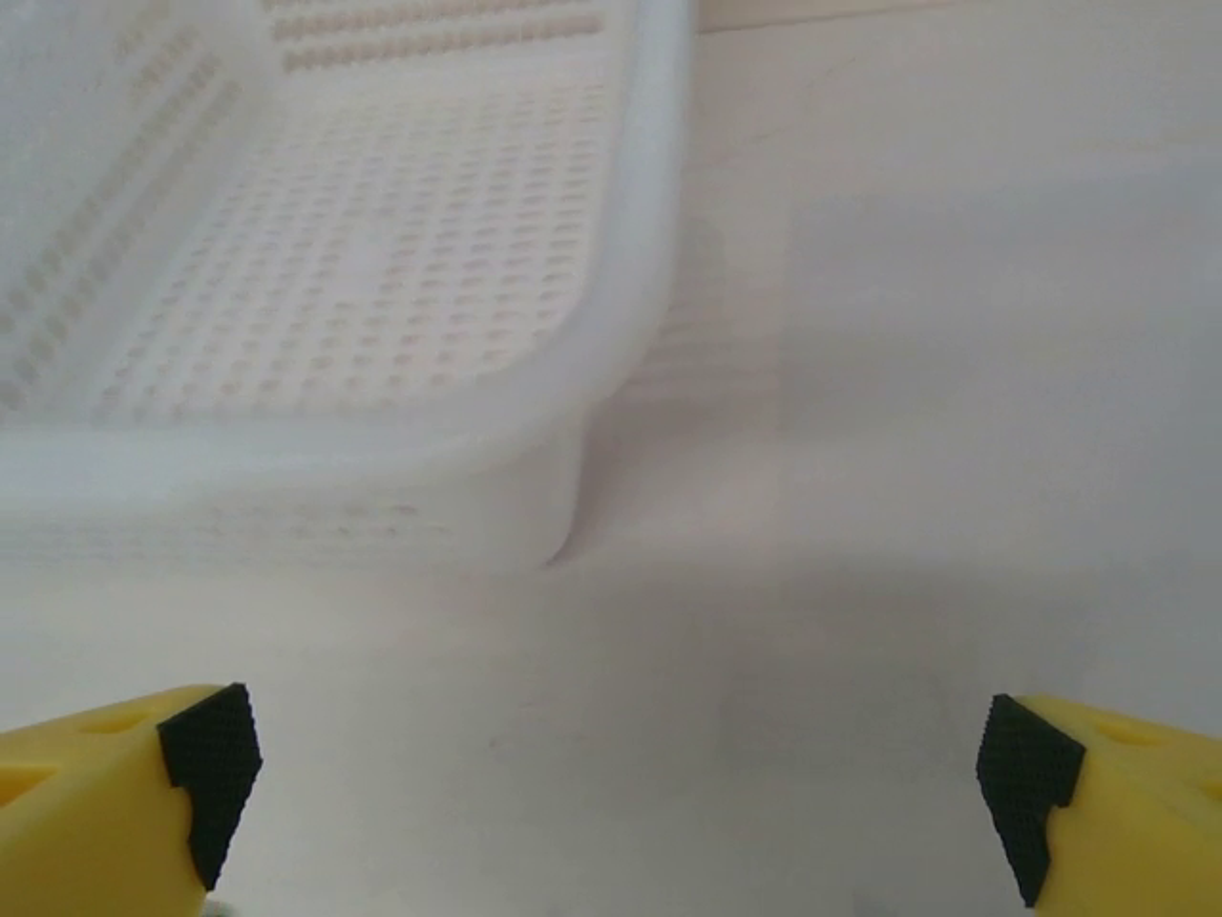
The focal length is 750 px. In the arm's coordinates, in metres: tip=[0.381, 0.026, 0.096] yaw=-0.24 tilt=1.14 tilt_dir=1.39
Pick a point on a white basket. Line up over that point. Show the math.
White basket: at (337, 253)
Where the gripper would land: (670, 857)
Error right in the image ~ -0.122 m
Error up in the image ~ 0.216 m
Image right, in the arm's axes = (cos(yaw), sin(yaw)) = (cos(-0.24), sin(-0.24)) = (0.971, -0.238)
Image up, in the arm's axes = (-sin(yaw), cos(yaw)) = (0.238, 0.971)
Move = error right * image right + error up * image up = -0.122 * (0.971, -0.238) + 0.216 * (0.238, 0.971) = (-0.067, 0.239) m
Target = tip + move = (0.381, 0.026) + (-0.067, 0.239) = (0.314, 0.265) m
Distance to move = sqrt((-0.067)**2 + 0.239**2) = 0.248 m
Lined up to begin with (within 0.02 m)? 0.248 >= 0.02, so no
